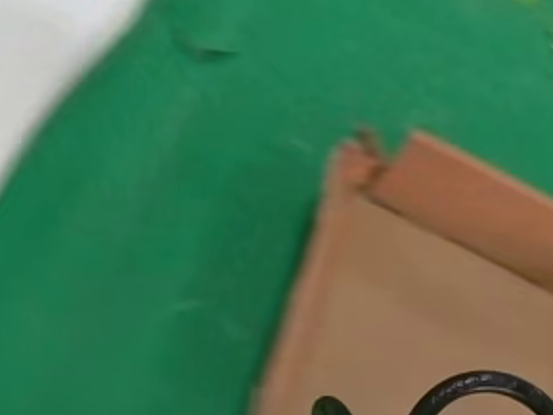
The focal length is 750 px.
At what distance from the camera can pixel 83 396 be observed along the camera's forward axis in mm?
311

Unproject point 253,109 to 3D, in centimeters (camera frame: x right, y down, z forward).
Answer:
(-1.2, -5.1, 41.1)

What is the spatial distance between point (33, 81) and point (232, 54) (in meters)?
0.100

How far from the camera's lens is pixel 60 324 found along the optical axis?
1.056 ft

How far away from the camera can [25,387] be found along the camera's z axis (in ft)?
1.003

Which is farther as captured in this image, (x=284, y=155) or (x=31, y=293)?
(x=284, y=155)

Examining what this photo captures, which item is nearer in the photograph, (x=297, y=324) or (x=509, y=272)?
(x=297, y=324)

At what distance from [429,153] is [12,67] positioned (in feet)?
0.679

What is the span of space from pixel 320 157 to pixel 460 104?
0.365 feet

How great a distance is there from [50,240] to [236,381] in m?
0.103

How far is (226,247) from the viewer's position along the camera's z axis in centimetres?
36.7

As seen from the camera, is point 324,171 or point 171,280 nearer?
point 171,280

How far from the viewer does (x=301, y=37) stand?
0.448m

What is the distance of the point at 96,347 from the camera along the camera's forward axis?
12.71 inches

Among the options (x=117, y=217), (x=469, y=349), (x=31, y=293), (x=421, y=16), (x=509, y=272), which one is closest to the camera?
(x=31, y=293)

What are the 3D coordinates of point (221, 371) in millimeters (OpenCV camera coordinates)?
(-25, 74, 336)

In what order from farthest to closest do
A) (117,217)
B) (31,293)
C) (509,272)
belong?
(509,272), (117,217), (31,293)

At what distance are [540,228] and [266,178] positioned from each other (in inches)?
5.75

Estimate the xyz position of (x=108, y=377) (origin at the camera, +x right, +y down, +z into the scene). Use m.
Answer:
(-0.071, 0.073, 0.318)

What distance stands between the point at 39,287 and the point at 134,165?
0.240 feet

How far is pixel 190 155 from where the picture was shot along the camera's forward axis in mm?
380

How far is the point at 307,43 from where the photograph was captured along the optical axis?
0.448 metres

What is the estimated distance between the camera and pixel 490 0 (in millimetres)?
523
